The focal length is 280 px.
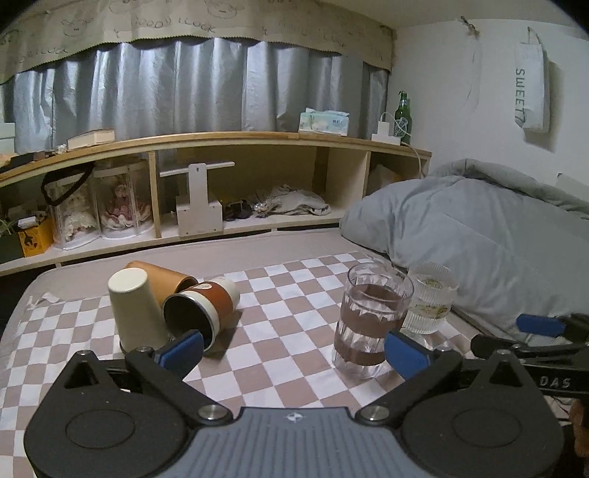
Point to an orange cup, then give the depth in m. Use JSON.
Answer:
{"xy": [162, 278], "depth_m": 0.367}

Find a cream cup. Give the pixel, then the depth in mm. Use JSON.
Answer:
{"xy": [137, 309], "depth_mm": 296}

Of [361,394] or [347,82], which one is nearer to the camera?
[361,394]

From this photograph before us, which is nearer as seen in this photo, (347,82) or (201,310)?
(201,310)

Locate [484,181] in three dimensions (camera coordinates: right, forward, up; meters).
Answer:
(0.608, 0.690, 0.277)

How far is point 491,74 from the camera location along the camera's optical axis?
614 millimetres

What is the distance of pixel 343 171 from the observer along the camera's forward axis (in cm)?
102.3

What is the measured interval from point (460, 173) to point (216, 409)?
0.99m

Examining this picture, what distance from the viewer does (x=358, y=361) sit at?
307mm

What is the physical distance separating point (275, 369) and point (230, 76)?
100.4 cm

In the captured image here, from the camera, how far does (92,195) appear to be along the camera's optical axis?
0.66 metres

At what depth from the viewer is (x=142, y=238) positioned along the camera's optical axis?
2.304 feet

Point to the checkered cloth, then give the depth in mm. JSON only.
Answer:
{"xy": [287, 313], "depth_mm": 431}

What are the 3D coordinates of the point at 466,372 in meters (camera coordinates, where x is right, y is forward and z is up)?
(0.062, 0.080, -0.038)

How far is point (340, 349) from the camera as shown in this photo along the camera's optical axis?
1.051 ft

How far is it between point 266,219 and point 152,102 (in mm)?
623

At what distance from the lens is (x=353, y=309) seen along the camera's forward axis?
0.933 feet

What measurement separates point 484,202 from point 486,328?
34.1 centimetres

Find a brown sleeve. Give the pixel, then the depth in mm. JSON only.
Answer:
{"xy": [217, 298], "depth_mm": 347}

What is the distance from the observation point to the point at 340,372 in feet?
1.09

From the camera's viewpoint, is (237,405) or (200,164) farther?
(200,164)
